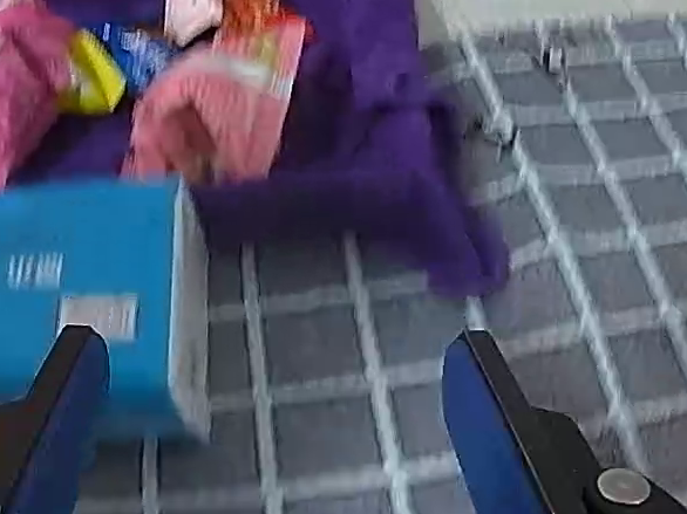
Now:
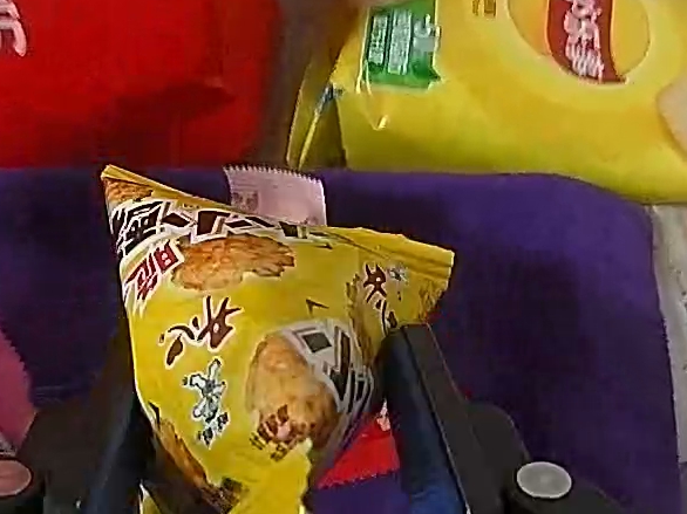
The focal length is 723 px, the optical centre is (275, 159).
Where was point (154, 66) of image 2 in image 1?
out of view
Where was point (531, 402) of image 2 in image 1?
[335, 17]
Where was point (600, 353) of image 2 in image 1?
out of view
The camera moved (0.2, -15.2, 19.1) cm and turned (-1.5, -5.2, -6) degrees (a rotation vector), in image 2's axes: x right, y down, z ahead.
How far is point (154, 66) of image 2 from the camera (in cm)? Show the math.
In image 1: out of view, so can't triangulate
Estimated depth ≈ 22.9 cm
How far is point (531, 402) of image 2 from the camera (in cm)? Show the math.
In image 1: (335, 17)
Lens distortion: too large to triangulate
Estimated depth ≈ 19.1 cm
